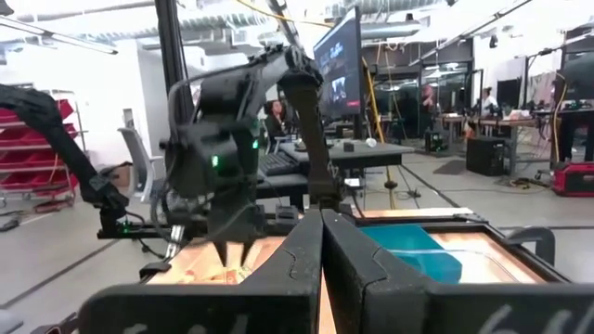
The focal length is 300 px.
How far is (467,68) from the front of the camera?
194.58 inches

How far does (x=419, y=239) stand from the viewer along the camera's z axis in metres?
0.574

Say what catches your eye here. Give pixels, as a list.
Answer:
- person (275, 119)

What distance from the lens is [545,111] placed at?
335.1 cm

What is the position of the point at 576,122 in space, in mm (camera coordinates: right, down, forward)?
(3011, -485, 3169)

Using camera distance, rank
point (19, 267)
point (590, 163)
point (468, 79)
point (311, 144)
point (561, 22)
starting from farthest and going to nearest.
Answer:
point (468, 79) → point (561, 22) → point (590, 163) → point (19, 267) → point (311, 144)

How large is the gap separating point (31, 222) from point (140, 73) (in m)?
2.447

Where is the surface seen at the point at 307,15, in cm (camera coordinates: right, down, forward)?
(18.0, -205.6, 401.4)

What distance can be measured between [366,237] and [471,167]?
4835 millimetres

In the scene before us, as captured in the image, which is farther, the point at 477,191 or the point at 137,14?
the point at 137,14

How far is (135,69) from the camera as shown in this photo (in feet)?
14.895

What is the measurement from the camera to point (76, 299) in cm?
196.3

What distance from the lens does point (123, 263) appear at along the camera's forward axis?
242.2 cm

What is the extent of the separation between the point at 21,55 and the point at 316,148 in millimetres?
5534

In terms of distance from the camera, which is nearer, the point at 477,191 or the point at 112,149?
the point at 477,191

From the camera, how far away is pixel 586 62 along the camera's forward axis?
3.206m

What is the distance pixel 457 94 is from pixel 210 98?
5503 millimetres

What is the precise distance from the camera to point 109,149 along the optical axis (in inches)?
178.04
